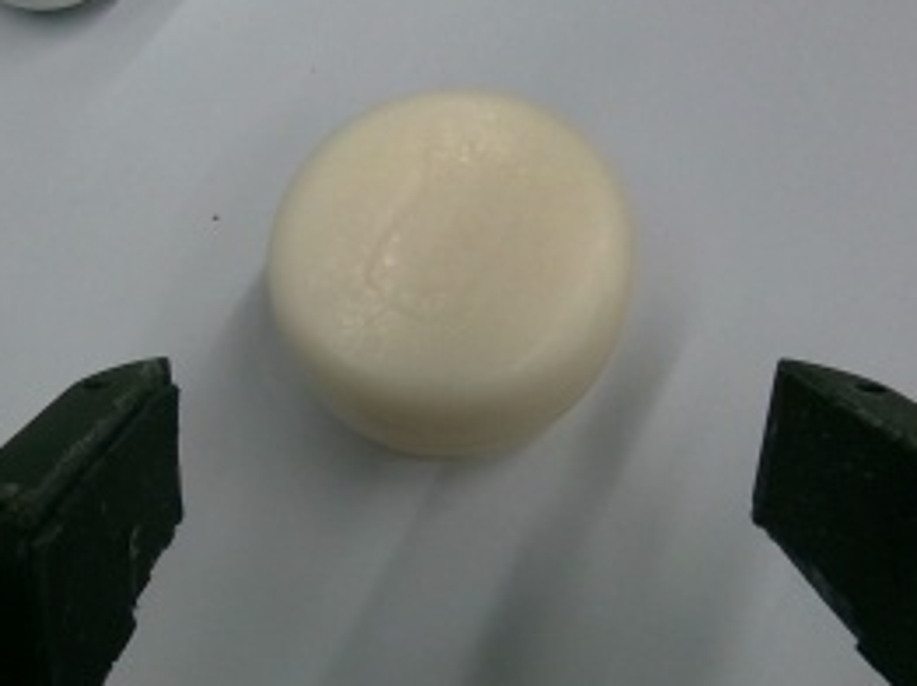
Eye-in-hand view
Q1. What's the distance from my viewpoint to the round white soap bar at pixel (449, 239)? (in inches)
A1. That's 5.0 in.

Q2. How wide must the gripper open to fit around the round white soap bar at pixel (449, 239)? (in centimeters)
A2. Close to 6.0 cm.

